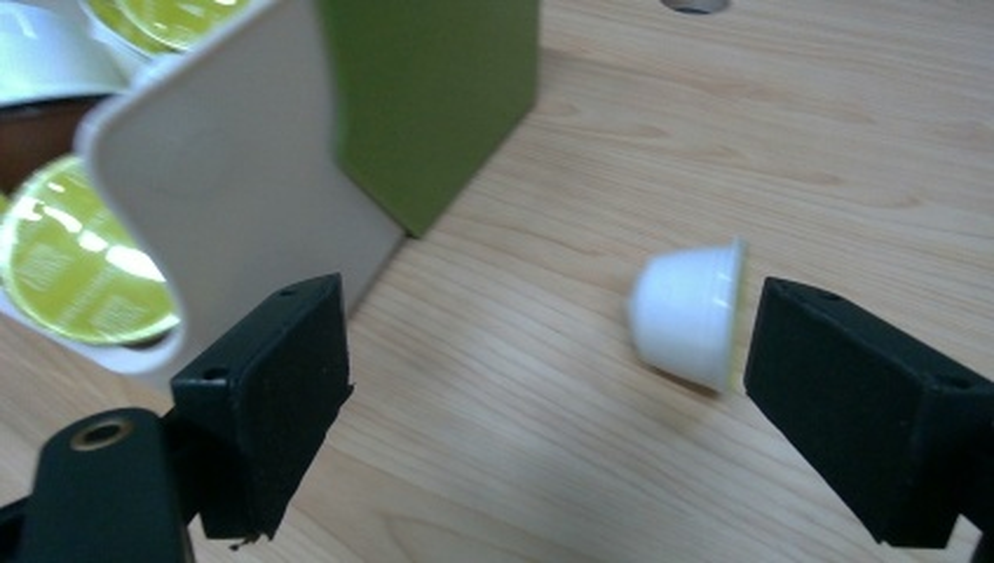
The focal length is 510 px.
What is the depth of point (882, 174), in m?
0.243
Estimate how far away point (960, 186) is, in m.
0.237
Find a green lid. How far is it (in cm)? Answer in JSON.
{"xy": [427, 97], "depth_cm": 19.0}
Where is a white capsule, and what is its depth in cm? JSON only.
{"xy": [690, 313], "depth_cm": 14.9}
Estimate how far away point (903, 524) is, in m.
0.066
